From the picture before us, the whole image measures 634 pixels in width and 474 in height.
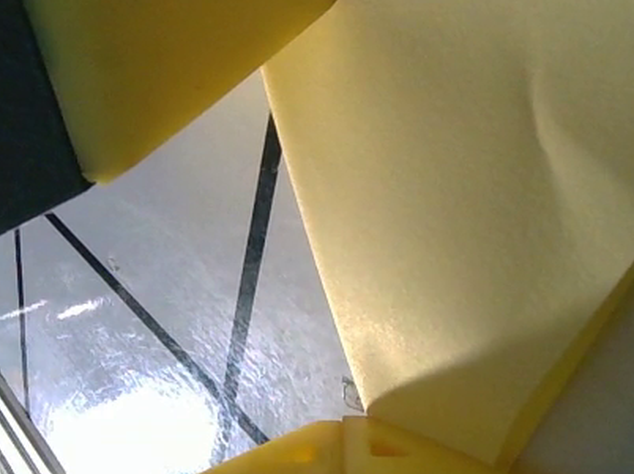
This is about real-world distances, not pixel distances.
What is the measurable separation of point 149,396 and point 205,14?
112 millimetres

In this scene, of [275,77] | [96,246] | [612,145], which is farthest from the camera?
[96,246]

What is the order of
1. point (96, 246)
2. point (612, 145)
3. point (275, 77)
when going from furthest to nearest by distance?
1. point (96, 246)
2. point (275, 77)
3. point (612, 145)

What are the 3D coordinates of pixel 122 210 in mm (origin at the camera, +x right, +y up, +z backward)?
(-42, 6, -136)

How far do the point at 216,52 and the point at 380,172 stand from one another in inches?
1.09

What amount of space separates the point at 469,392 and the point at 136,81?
55 millimetres

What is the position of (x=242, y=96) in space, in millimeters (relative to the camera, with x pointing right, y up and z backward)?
(-12, 22, -97)

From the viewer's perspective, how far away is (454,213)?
0.246ft

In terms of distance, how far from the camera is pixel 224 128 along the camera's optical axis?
0.10 meters

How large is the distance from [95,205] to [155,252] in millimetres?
25

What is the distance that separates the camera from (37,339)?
0.660 feet

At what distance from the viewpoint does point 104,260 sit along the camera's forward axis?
149 mm

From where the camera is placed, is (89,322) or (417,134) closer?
(417,134)

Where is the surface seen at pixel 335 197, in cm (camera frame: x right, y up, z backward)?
(0.3, 0.6, -8.8)

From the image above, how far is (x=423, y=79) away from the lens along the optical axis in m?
0.07

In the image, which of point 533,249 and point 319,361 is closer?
point 533,249

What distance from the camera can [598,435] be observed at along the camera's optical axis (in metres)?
0.07

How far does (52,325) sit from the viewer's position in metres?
0.19

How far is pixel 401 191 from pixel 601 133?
0.03m

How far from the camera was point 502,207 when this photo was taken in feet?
0.23

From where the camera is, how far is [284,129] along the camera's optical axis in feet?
0.30

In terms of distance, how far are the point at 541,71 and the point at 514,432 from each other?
0.04 m

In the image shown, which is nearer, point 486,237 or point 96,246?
point 486,237
